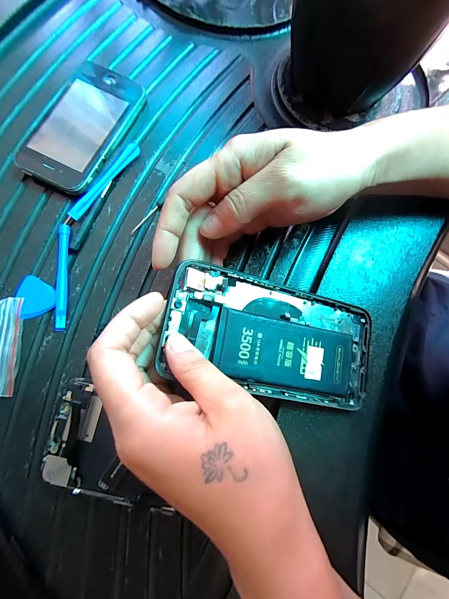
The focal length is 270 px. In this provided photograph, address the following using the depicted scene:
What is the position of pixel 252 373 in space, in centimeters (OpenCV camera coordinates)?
(1.8, 4.8, 18.0)

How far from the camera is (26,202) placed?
0.749 ft

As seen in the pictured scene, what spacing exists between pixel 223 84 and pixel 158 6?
0.11m

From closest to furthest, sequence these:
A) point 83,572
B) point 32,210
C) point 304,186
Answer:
1. point 304,186
2. point 83,572
3. point 32,210

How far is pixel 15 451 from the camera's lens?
0.19 meters

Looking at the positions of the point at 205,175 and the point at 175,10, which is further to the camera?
the point at 175,10

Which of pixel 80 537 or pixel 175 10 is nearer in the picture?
pixel 80 537

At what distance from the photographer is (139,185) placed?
234 mm

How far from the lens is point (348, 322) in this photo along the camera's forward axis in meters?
0.21

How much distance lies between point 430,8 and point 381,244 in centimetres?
15.0

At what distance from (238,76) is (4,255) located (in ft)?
0.86

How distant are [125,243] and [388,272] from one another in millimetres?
218

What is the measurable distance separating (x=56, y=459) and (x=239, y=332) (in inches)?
6.07

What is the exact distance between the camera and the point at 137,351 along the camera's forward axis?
16.3 cm

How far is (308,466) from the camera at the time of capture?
186 mm

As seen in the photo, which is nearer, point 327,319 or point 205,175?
point 205,175

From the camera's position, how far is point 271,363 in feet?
0.60

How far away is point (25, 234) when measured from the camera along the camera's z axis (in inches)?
8.86

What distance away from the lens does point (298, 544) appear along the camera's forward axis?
11.5 centimetres

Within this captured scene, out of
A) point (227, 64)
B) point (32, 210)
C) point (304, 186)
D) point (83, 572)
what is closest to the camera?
point (304, 186)

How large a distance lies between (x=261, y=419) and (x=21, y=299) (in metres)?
0.20

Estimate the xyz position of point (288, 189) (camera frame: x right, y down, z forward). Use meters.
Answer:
(0.035, -0.060, 0.150)

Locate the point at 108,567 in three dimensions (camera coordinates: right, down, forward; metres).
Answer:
(-0.078, 0.179, 0.183)
